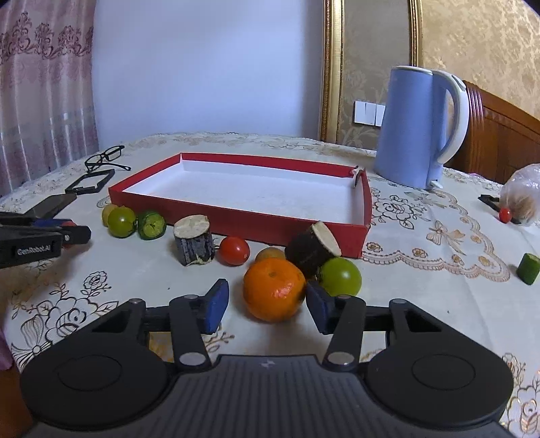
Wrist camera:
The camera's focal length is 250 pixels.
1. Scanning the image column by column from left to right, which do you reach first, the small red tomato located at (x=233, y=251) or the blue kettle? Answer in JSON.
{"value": "the small red tomato"}
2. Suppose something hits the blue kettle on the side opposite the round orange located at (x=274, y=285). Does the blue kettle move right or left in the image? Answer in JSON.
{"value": "left"}
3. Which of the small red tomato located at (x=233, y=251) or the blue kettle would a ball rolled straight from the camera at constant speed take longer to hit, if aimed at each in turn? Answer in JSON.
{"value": "the blue kettle"}
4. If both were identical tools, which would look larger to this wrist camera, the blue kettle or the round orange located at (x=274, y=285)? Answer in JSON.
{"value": "the round orange"}
